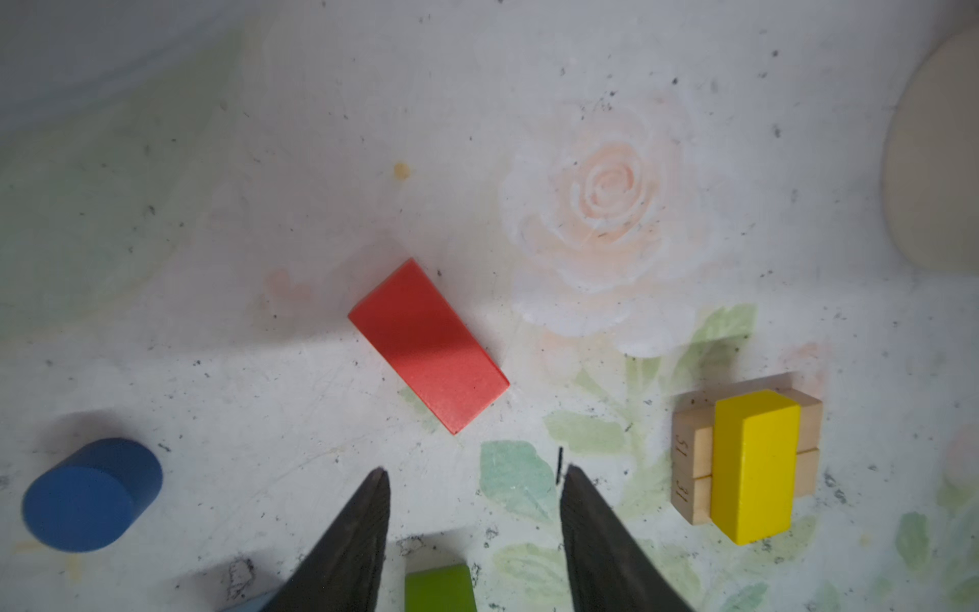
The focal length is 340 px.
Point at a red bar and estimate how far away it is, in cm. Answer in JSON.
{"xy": [406, 320], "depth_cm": 12.4}
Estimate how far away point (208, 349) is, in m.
0.126
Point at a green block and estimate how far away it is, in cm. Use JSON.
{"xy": [436, 589], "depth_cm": 15.1}
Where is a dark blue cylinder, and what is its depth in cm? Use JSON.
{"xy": [93, 493], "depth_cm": 11.3}
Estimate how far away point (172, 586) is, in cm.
13.8
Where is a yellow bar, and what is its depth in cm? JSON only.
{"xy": [756, 419], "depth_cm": 14.7}
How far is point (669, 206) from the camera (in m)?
0.154
